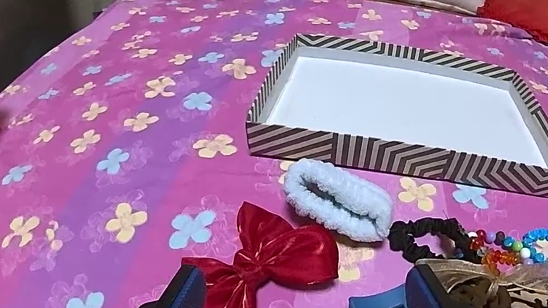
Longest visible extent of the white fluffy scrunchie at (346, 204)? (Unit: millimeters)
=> Estimated 80 millimeters.
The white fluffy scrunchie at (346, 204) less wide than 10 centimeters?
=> yes
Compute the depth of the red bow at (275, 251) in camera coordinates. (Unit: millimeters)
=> I'd estimate 219 millimeters.
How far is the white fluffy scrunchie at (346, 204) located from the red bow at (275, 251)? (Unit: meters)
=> Roughly 0.058 meters.
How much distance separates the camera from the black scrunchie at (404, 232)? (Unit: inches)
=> It's roughly 9.6 inches from the lens.
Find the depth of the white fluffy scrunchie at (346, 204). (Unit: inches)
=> Estimated at 9.2 inches.
